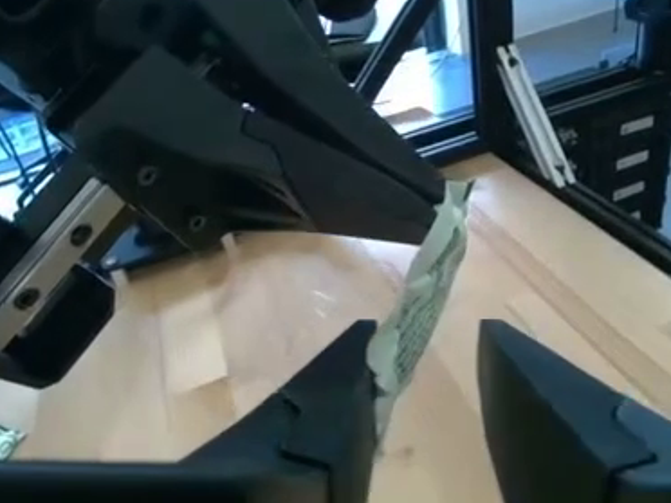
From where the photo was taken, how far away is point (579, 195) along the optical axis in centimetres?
54.8

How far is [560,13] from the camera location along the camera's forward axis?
11.187ft

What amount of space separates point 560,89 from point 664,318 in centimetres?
38.6

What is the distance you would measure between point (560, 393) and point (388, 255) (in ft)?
1.503

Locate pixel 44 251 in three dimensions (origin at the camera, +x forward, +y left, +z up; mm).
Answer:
(152, 75, 0)

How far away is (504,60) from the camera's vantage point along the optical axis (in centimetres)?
59.4

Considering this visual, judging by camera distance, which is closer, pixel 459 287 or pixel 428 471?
pixel 428 471

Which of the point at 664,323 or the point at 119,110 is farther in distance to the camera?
the point at 664,323

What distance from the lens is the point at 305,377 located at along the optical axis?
8.0 cm

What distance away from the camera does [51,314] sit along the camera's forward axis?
0.166m

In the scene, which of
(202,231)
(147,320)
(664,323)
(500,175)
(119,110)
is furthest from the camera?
(500,175)

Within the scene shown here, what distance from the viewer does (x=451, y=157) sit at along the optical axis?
2.129ft

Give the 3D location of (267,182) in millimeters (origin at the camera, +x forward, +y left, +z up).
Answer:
(151, 17, 18)

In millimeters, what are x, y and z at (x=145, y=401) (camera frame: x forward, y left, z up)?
(434, 140, -110)

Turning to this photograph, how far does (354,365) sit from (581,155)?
683 millimetres

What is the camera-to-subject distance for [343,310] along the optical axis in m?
0.476

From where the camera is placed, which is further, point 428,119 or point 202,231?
point 428,119

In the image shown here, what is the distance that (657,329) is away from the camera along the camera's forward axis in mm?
397

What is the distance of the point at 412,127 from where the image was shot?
0.692 meters

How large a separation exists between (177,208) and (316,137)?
0.141 ft

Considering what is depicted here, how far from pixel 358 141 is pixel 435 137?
0.547 metres

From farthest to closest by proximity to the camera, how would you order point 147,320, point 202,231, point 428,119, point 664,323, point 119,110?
point 428,119 > point 147,320 > point 664,323 > point 202,231 > point 119,110

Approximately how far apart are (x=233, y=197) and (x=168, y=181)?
0.018 meters
